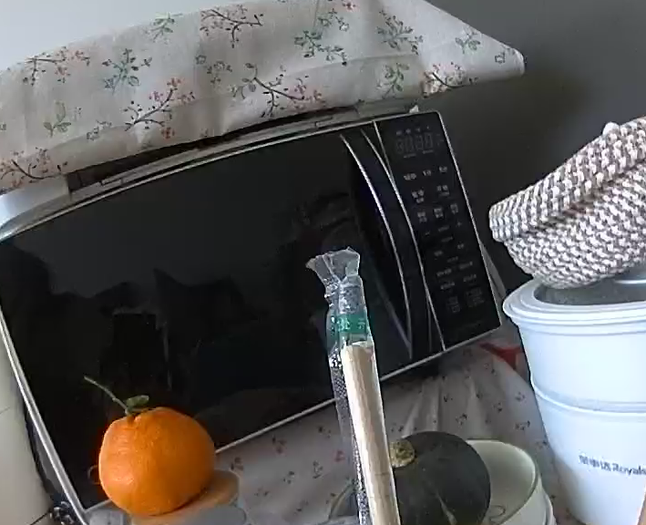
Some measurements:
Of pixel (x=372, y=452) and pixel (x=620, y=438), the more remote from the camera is pixel (x=620, y=438).
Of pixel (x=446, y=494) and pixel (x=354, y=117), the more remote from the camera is pixel (x=354, y=117).
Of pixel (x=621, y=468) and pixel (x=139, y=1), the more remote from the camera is pixel (x=139, y=1).
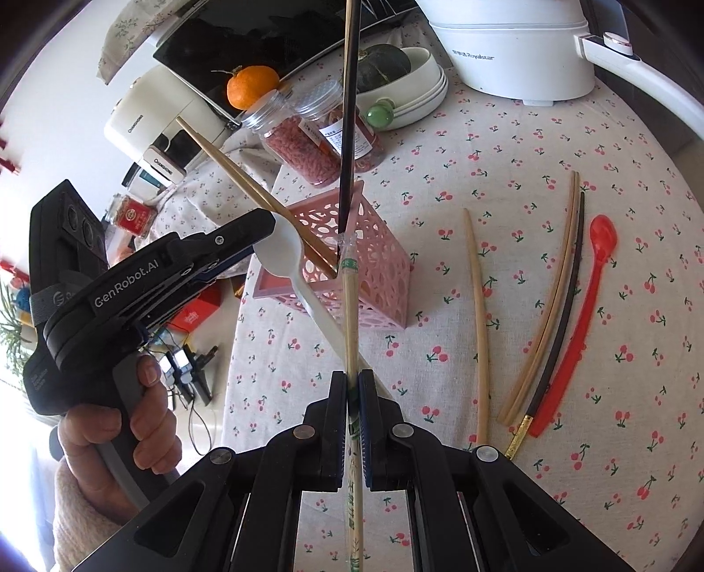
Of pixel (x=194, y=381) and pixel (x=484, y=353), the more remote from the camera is pixel (x=194, y=381).
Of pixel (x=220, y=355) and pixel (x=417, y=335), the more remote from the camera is pixel (x=220, y=355).
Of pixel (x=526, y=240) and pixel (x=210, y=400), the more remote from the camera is pixel (x=210, y=400).
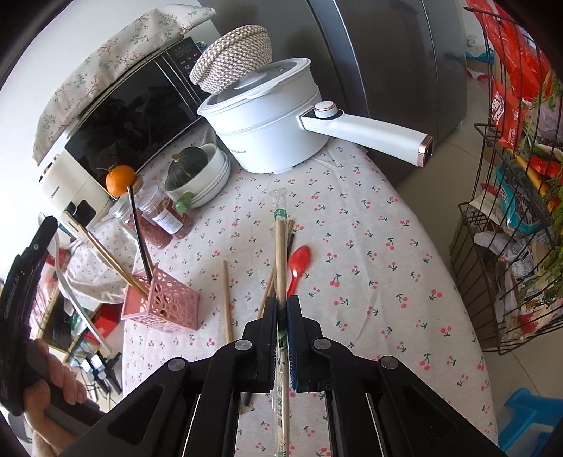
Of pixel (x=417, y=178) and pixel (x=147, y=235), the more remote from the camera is pixel (x=417, y=178).
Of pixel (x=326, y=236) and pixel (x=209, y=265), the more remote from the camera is pixel (x=209, y=265).
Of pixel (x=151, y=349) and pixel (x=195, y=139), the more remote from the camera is pixel (x=195, y=139).
